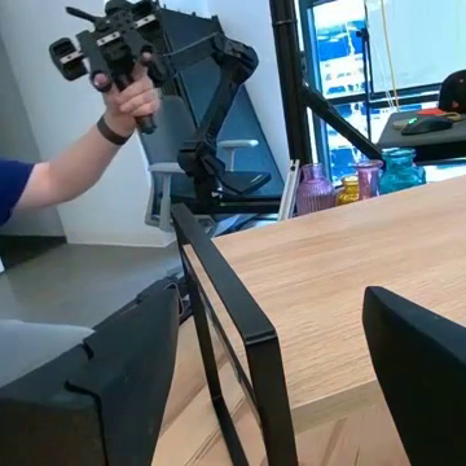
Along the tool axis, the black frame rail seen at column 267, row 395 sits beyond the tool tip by 1.2 cm.
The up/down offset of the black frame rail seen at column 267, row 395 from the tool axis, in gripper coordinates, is 4.0 cm down.
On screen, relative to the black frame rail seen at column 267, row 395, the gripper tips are higher.
